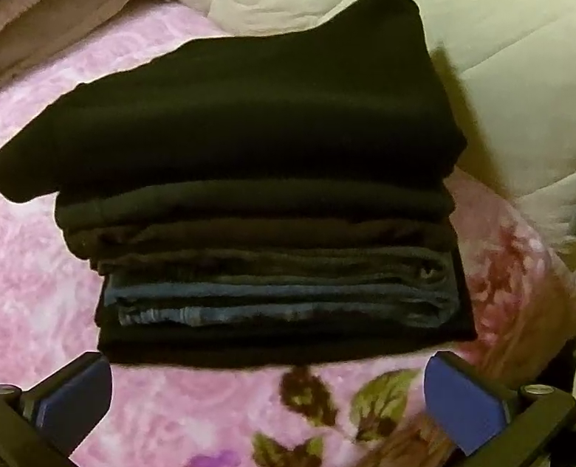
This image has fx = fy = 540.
The spot at (295, 389) sits 480mm from the camera.
How much farther the spot at (491, 17) is than the spot at (86, 224) from the camera: 133mm.
From the lens, the spot at (393, 90) is about 466mm away.
The spot at (466, 275) is at a depth of 572mm.
The distance of the spot at (295, 389) from the spot at (88, 168) is about 267mm.
The camera's distance to the spot at (88, 168) comes out to 429mm.
The depth of the spot at (378, 406) is 466mm.
